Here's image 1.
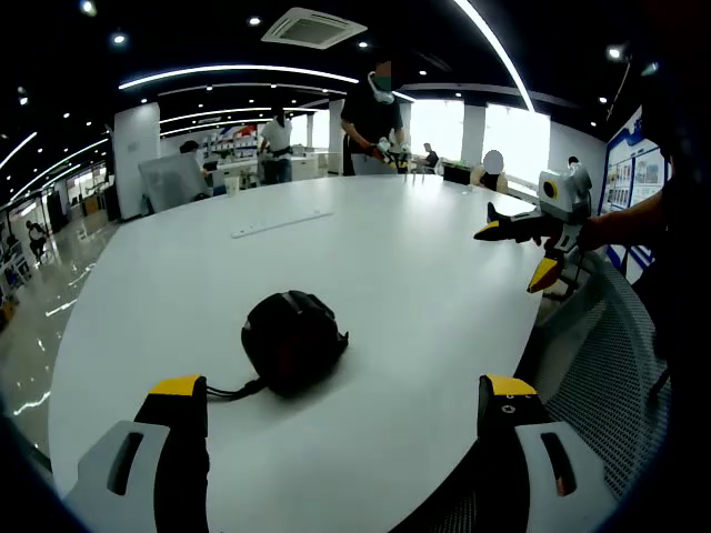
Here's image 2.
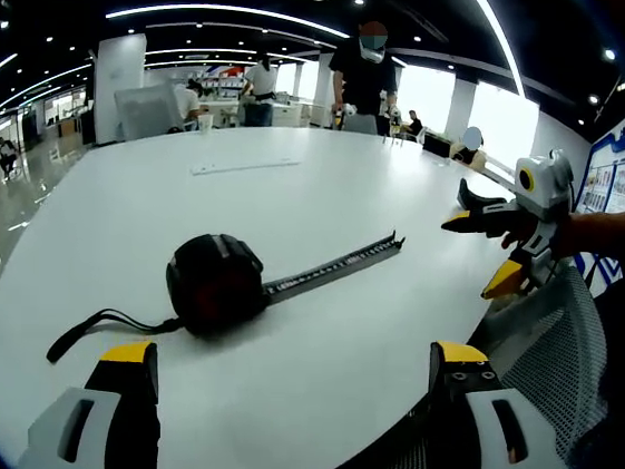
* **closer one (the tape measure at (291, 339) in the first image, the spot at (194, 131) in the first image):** tape measure at (291, 339) in the first image
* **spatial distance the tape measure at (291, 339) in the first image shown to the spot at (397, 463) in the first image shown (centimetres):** 14.2
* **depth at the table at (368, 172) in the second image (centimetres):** 72.0
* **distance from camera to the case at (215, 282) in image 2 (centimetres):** 16.6
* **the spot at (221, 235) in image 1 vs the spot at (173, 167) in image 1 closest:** spot at (221, 235) in image 1
